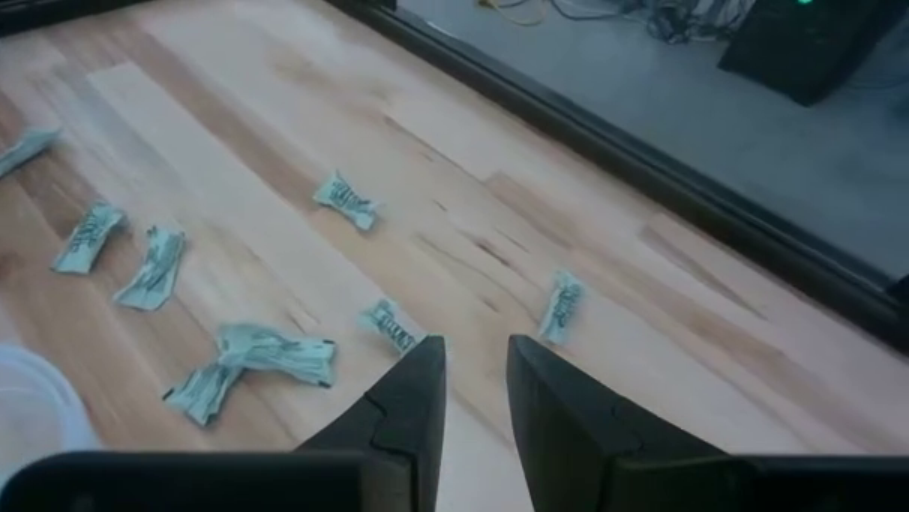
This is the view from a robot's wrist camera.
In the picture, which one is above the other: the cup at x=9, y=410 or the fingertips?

The fingertips.

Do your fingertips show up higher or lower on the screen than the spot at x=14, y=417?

Higher.

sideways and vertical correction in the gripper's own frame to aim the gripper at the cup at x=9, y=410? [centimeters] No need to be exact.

Left 19 cm; down 7 cm.

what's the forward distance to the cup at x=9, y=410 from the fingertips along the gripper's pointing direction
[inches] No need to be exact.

3 in.

